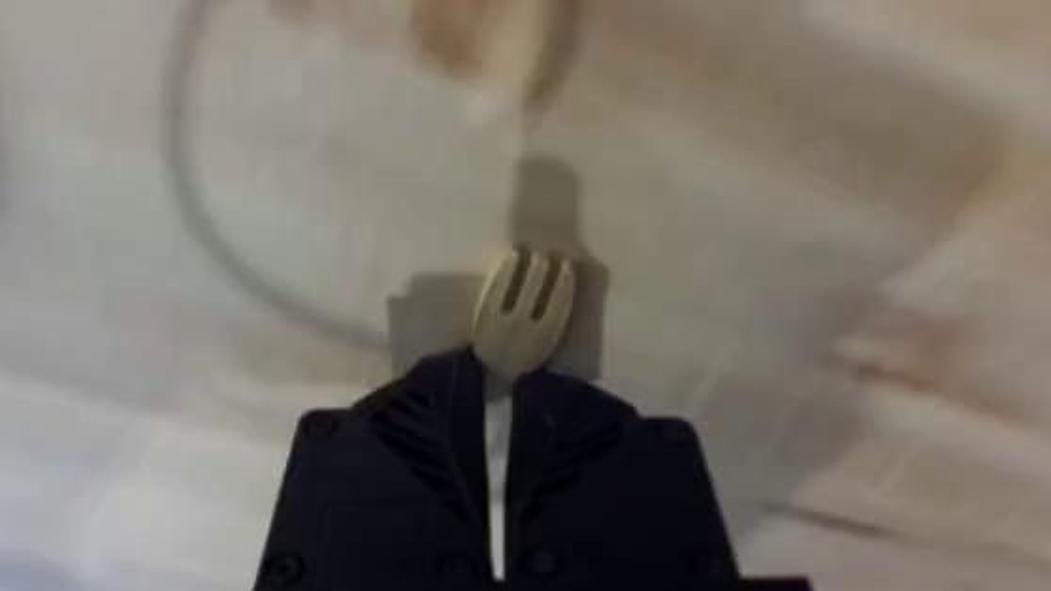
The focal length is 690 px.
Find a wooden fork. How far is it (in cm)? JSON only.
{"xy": [520, 311], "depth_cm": 20.3}
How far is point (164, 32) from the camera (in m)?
0.161
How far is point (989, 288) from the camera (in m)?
0.196
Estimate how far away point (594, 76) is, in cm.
16.6
